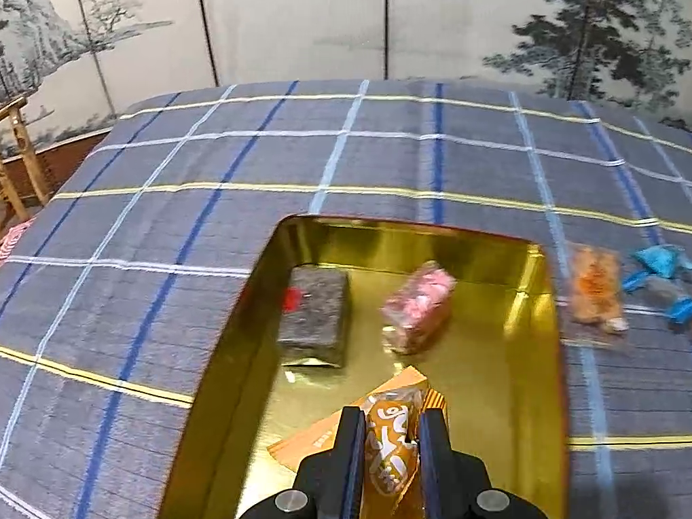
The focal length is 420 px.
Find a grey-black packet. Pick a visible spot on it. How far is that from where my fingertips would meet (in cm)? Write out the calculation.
Where the fingertips would meet: at (393, 423), depth ≈ 13.1 cm
Grey-black packet: at (314, 316), depth ≈ 24.2 cm
Ahead = object depth - fingertip depth = 24.2 - 13.1 = 11.1 cm
Right of the fingertips ≈ -4.7 cm
Down from the fingertips ≈ -3.3 cm
Straight-line distance = sqrt(ahead^2 + right^2 + down^2) = sqrt(11.1^2 + (-4.7)^2 + (-3.3)^2) = 12.5 cm
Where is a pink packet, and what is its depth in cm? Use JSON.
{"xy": [419, 306], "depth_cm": 24.2}
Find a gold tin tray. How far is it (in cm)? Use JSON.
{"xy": [540, 369], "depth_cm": 22.7}
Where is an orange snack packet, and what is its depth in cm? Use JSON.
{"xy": [390, 464], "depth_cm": 11.2}
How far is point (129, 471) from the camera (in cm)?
20.4
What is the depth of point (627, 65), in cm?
84.8
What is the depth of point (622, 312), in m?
0.283
